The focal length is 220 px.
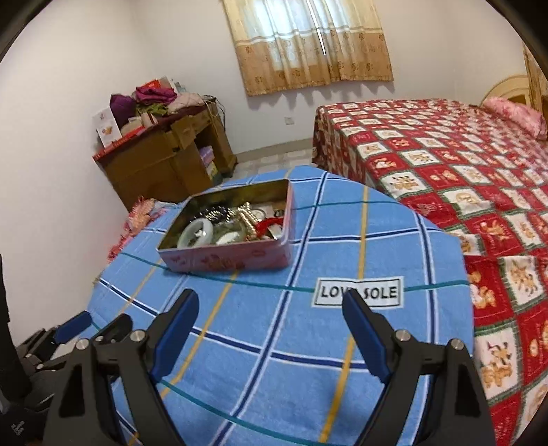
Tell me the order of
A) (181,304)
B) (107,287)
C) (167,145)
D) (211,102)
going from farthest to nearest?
(211,102)
(167,145)
(107,287)
(181,304)

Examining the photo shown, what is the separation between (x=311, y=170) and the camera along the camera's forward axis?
439 millimetres

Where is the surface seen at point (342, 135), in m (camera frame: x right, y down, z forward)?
(0.250, -0.321, 0.711)

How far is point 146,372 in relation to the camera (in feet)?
0.16

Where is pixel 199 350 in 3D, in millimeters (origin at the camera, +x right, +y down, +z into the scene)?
(-82, 140, 196)

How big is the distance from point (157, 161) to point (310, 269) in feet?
3.96

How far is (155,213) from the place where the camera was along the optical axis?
3.861 ft

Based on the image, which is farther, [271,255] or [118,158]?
[118,158]

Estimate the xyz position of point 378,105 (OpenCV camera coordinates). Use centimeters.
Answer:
(57.8, -65.5, 95.6)

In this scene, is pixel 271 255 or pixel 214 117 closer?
pixel 271 255

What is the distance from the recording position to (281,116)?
2036 millimetres

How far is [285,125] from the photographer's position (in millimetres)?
2097

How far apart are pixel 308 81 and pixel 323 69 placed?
0.667 ft

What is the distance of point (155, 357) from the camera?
5.8 cm

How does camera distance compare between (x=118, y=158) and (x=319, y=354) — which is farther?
(x=118, y=158)

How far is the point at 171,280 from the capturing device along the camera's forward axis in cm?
29.5

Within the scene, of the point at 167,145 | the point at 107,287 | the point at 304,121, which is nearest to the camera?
the point at 107,287

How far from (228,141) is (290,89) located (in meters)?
0.87

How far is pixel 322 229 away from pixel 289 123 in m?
2.08

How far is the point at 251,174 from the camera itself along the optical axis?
2.02 metres

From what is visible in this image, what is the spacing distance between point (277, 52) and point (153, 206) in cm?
174.3

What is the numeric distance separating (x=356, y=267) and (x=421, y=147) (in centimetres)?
44.2

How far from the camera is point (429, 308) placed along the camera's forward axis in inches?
6.01
